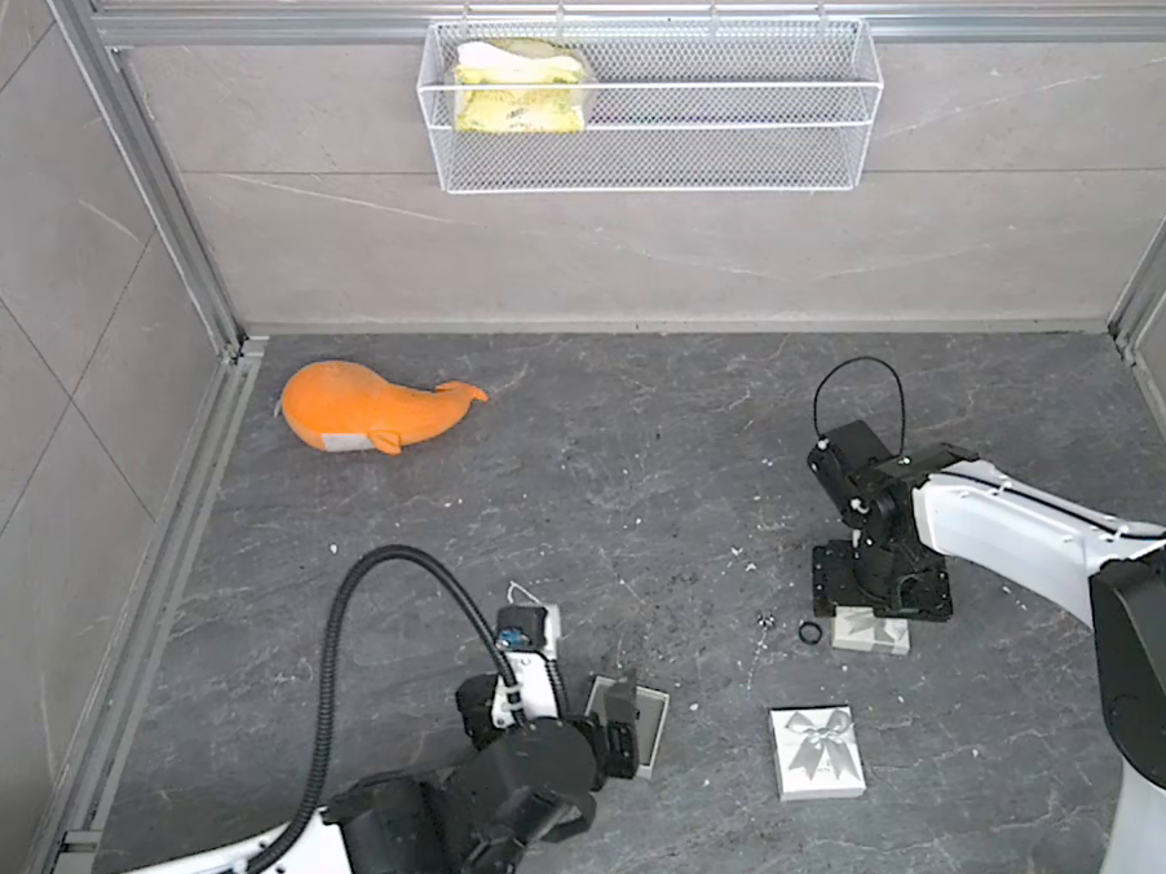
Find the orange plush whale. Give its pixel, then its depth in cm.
(345, 407), 105.6 cm
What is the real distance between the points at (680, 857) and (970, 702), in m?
0.319
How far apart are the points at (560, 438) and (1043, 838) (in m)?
0.634
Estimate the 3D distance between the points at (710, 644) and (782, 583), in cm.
10.6
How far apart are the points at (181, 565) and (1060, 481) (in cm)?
99.1
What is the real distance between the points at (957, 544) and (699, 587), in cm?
37.0
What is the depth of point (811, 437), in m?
1.118
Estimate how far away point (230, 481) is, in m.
1.086
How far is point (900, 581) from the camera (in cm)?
81.6
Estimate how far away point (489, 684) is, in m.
0.742
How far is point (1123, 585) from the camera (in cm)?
51.1
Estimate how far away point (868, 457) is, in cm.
80.0
